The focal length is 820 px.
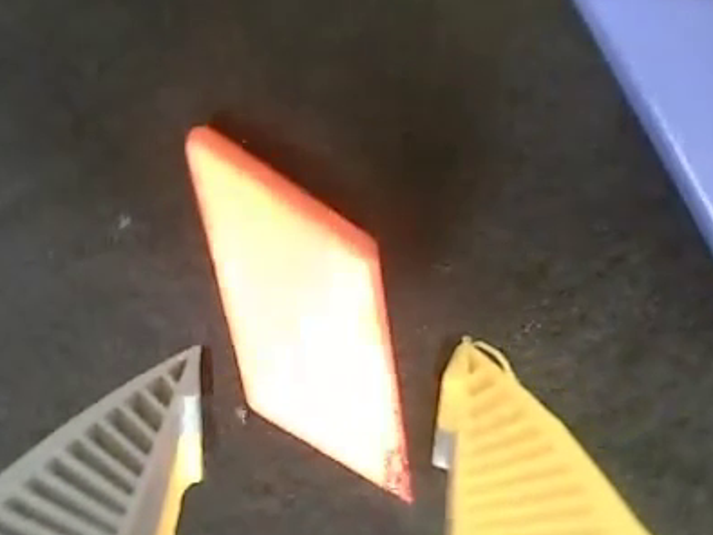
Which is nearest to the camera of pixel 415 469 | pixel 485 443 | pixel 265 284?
pixel 485 443

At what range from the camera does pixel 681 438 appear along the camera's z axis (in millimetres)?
152

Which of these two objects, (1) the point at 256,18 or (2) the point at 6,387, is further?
(2) the point at 6,387

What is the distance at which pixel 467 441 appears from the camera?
0.109m

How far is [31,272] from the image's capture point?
0.451ft

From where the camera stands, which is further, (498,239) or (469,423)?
(498,239)

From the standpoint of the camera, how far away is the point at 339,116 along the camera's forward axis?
127 mm

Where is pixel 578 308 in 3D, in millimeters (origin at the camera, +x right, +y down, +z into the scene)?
(36, 7, 141)

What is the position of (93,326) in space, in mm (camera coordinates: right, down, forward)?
(-46, 10, 141)

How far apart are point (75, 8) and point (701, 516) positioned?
14.0cm

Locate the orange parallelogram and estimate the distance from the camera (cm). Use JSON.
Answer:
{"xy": [299, 309], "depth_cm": 13.1}

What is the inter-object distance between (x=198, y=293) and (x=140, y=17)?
0.153 ft

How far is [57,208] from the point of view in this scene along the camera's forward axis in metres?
0.133

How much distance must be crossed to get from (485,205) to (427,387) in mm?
35

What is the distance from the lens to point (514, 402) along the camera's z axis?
0.118m

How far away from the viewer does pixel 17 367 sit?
0.477 feet

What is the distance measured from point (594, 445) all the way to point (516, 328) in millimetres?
28

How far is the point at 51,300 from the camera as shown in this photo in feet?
0.457
